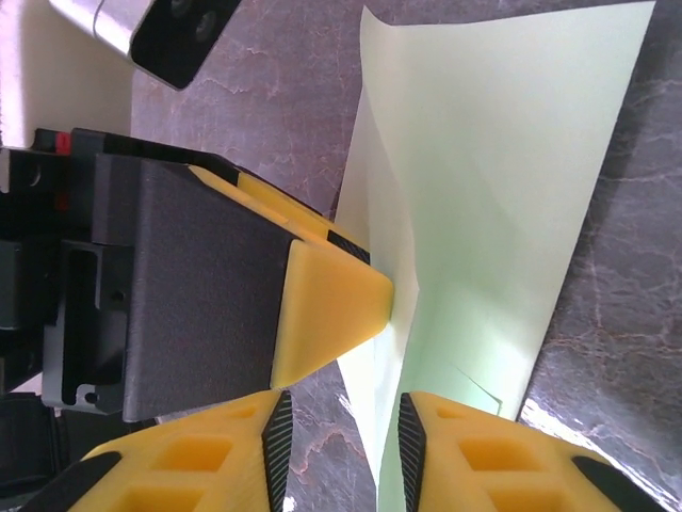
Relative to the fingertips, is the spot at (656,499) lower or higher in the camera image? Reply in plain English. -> The spot at (656,499) is lower in the camera image.
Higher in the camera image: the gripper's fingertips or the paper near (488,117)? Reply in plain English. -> The paper near (488,117) is higher in the camera image.
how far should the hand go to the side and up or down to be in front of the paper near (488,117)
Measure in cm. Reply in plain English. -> Jog 4.0 cm to the right and 5.5 cm up.
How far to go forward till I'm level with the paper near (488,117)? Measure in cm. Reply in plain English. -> Approximately 5.4 cm.
